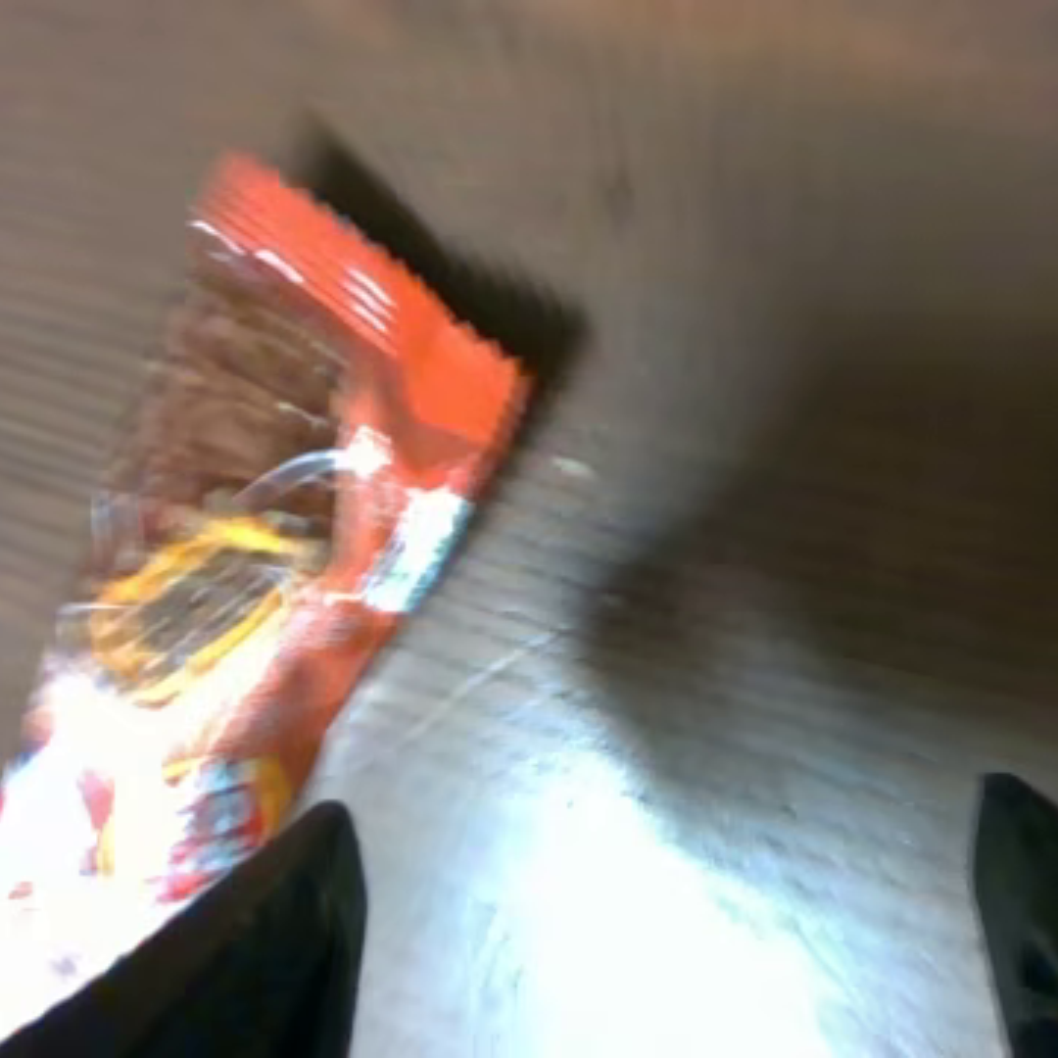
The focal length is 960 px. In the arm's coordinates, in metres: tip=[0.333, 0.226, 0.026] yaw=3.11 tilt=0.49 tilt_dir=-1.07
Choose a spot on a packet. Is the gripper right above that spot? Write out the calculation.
Packet: pixel (324, 412)
Going straight down, the gripper lands at: (702, 796)
Offset right in the picture ≈ -0.046 m
Offset up in the picture ≈ 0.049 m
Picture right, in the arm's axes = (cos(yaw), sin(yaw)) = (cos(3.11), sin(3.11)) = (-1.000, 0.032)
Picture up, in the arm's axes = (-sin(yaw), cos(yaw)) = (-0.032, -1.000)
Move = offset right × picture right + offset up × picture up = -0.046 × (-1.000, 0.032) + 0.049 × (-0.032, -1.000) = (0.044, -0.050) m
Target = tip + move = (0.333, 0.226) + (0.044, -0.050) = (0.377, 0.176) m
Length of the move = √(0.044² + (-0.050)²) = 0.067 m
Lined up (within 0.02 m)? 0.067 ≥ 0.02, so no
